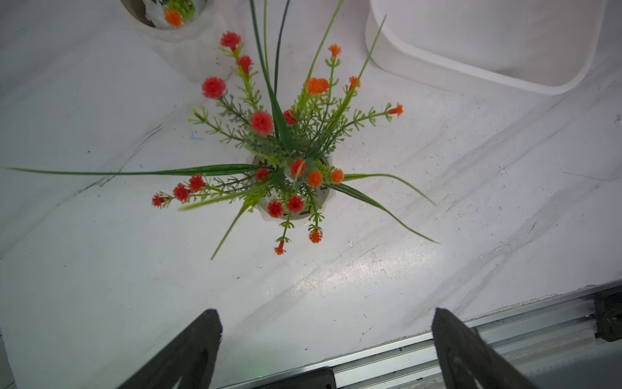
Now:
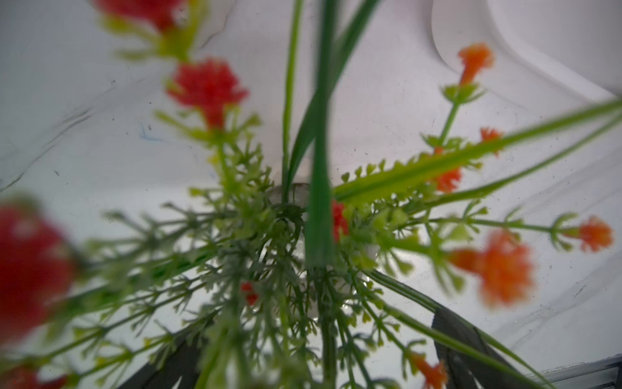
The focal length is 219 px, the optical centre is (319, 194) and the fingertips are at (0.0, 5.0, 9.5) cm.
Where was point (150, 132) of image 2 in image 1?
[196, 135]
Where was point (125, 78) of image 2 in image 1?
[182, 103]
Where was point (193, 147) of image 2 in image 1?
[222, 141]
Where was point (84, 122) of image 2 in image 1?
[158, 132]
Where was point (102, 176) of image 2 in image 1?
[167, 164]
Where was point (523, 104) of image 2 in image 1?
[443, 87]
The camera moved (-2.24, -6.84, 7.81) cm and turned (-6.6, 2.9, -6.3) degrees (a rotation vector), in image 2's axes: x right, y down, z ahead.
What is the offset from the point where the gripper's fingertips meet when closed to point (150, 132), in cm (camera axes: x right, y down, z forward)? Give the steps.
Same point in image 1: (196, 135)
Lens distortion: small
Corrected for the turn = (196, 135) rotated by (6.6, -2.9, 6.3) degrees = (184, 90)
Parallax in y = 90 - 132 = -42 px
Pixels from centre = 90 - 194 = -104 px
Depth = (focal length × move down - pixels from centre × move ahead) / parallax = (219 × (-6.84) - (-104) × 7.81) / (-42) = (-1497.96 - (-812.24)) / (-42) = -685.72 / (-42) = 16.3 cm
Right of the camera ≈ -12.7 cm
Down from the camera ≈ -4.4 cm
From the fingertips = (right, down, depth) - fingertips = (-12.7, -4.4, 16.3) - (0.0, 5.0, 9.5) = (-12.7, -9.4, 6.8) cm
If I closed now, would that point be between the fingertips? no
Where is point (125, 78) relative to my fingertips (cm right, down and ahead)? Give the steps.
Same point in image 1: (182, 103)
Lens distortion: small
Corrected for the turn = (182, 103) rotated by (6.6, -2.9, 6.3) degrees = (170, 51)
Parallax in x = 170 - 125 = 45 px
Pixels from centre = 170 - 319 = -149 px
Depth = (focal length × move right - pixels from centre × move ahead) / parallax = (219 × (-2.24) - (-149) × 7.81) / 45 = (-490.56 - (-1163.69)) / 45 = 673.13 / 45 = 15.0 cm
Right of the camera ≈ -13.4 cm
Down from the camera ≈ -7.6 cm
From the fingertips = (right, down, depth) - fingertips = (-13.4, -7.6, 15.0) - (0.0, 5.0, 9.5) = (-13.4, -12.6, 5.5) cm
If I closed now, would that point be between the fingertips? no
